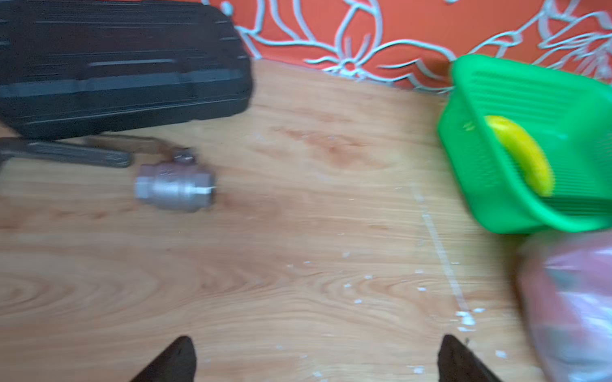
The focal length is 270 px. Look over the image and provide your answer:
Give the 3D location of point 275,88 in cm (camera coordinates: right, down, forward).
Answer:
(-4.6, -14.5, 41.6)

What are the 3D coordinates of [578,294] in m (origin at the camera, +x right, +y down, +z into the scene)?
(0.256, 0.092, 0.248)

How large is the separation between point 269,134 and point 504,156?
11.04 inches

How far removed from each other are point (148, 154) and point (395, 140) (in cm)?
33.5

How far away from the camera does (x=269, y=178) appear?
0.331 metres

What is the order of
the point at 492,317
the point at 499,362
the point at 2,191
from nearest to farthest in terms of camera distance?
the point at 2,191
the point at 499,362
the point at 492,317

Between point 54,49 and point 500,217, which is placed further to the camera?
point 500,217

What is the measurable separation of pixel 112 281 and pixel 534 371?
0.431 meters

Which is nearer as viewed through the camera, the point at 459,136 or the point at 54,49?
the point at 54,49

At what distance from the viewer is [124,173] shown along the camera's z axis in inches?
11.52

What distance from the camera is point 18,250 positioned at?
236mm

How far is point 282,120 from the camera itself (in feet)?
1.264

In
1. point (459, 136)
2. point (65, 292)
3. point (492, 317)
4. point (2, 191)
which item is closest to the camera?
point (65, 292)

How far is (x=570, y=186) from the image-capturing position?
454 millimetres

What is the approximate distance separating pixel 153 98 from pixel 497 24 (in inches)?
20.26

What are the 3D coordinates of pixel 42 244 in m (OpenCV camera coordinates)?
(-0.231, 0.044, 0.243)

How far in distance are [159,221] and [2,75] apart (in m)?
0.171

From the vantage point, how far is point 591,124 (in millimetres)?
486

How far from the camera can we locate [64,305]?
224mm

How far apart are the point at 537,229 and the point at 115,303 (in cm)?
45.7

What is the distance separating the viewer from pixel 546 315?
0.893 ft

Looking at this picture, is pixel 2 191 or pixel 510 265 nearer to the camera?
pixel 2 191

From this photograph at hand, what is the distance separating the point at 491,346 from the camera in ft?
0.943
